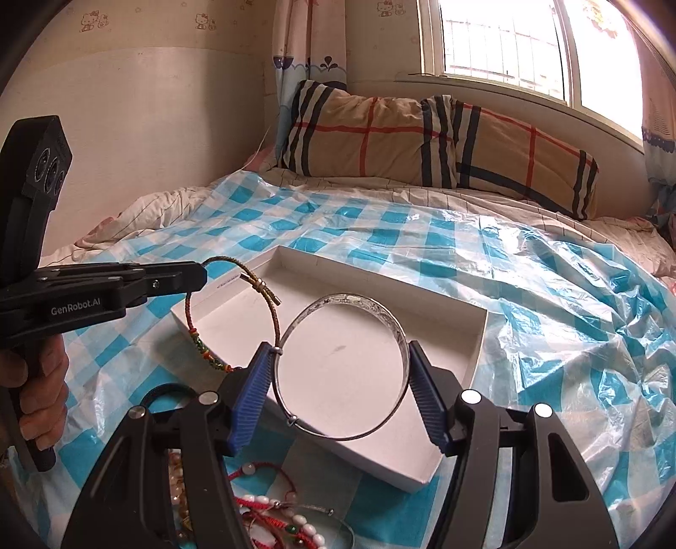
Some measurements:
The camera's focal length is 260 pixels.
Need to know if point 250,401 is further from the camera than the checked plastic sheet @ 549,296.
no

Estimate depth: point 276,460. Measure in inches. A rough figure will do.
approximately 6in

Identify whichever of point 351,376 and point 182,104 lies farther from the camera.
point 182,104

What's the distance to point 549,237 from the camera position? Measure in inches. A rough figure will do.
approximately 17in

